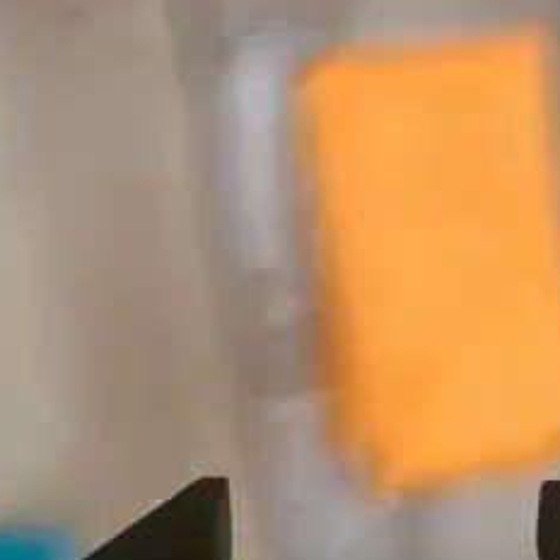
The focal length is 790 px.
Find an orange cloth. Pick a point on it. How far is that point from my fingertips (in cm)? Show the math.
Where the fingertips would meet: at (405, 530), depth ≈ 10.9 cm
Orange cloth: at (430, 138), depth ≈ 25.1 cm
Forward = object depth - fingertip depth = 25.1 - 10.9 = 14.2 cm
Right of the fingertips ≈ 2.2 cm
Down from the fingertips ≈ -10.1 cm
Distance = sqrt(forward^2 + right^2 + down^2) = sqrt(14.2^2 + 2.2^2 + (-10.1)^2) = 17.6 cm
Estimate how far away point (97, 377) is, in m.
0.301
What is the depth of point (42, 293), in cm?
29.5
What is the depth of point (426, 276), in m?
0.240
